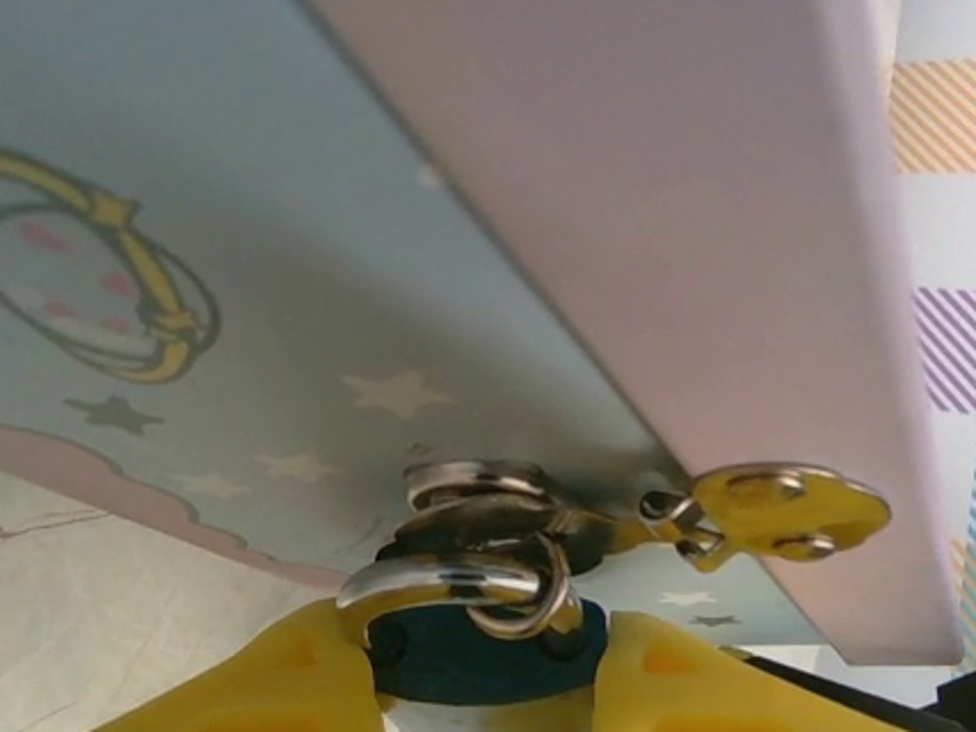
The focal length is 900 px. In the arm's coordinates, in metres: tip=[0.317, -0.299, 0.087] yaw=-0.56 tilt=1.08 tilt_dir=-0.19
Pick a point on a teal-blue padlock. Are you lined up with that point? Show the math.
Teal-blue padlock: pixel (462, 659)
Spot straight below the gripper: (490, 670)
Gap right in the picture ≈ -0.006 m
Gap up in the picture ≈ 0.004 m
Picture right, in the arm's axes = (cos(yaw), sin(yaw)) = (cos(-0.56), sin(-0.56)) = (0.847, -0.531)
Picture up, in the arm's axes = (-sin(yaw), cos(yaw)) = (0.531, 0.847)
Move = gap right · picture right + gap up · picture up = -0.006 · (0.847, -0.531) + 0.004 · (0.531, 0.847) = (-0.003, 0.007) m
New position = tip + move = (0.317, -0.299) + (-0.003, 0.007) = (0.314, -0.292) m
Distance to move = √((-0.003)² + 0.007²) = 0.008 m
Lined up (within 0.02 m)? 0.008 < 0.02, so yes
